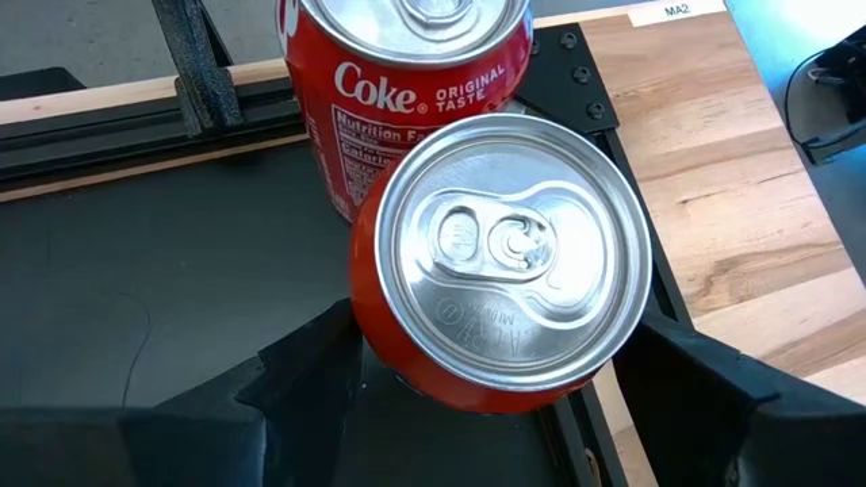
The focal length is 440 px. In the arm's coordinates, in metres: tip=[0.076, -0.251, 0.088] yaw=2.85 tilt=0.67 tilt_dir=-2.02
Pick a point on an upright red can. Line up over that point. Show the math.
Upright red can: pixel (504, 257)
Going straight down, the gripper lands at: (480, 319)
Gap right in the picture: about -0.002 m
Gap up in the picture: about 0.007 m
Picture right, in the arm's axes = (cos(yaw), sin(yaw)) = (cos(2.85), sin(2.85)) = (-0.958, 0.287)
Picture up, in the arm's axes = (-sin(yaw), cos(yaw)) = (-0.287, -0.958)
Move = gap right * picture right + gap up * picture up = -0.002 * (-0.958, 0.287) + 0.007 * (-0.287, -0.958) = (0.000, -0.007) m
Target = tip + move = (0.076, -0.251) + (0.000, -0.007) = (0.076, -0.258) m
Length of the move = sqrt(0.000^2 + (-0.007)^2) = 0.007 m
Lined up already (within 0.02 m)? 0.007 < 0.02, so yes
